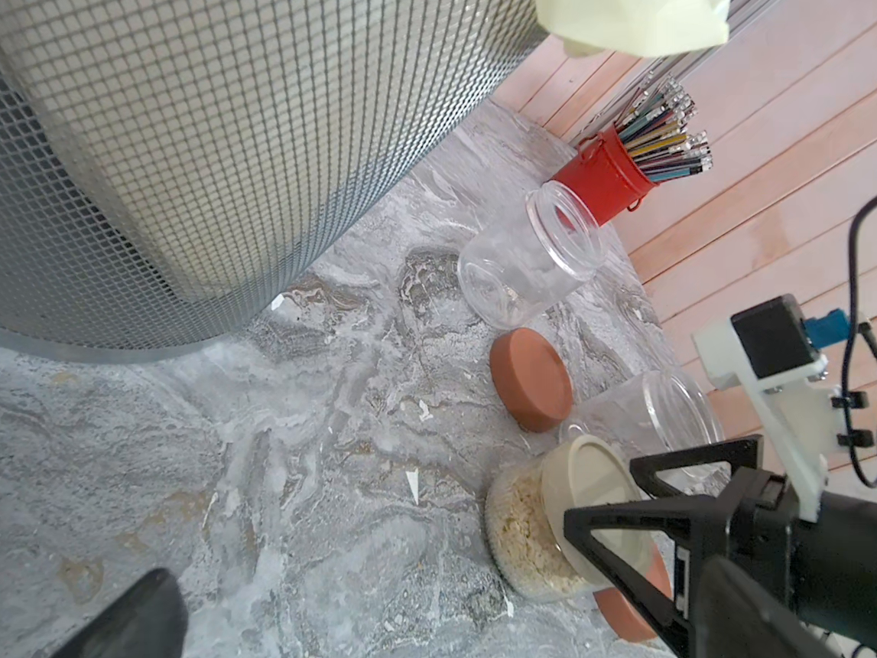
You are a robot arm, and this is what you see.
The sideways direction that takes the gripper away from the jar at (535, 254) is left.
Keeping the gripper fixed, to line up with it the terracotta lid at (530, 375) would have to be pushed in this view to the left.
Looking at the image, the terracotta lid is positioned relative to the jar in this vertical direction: down.
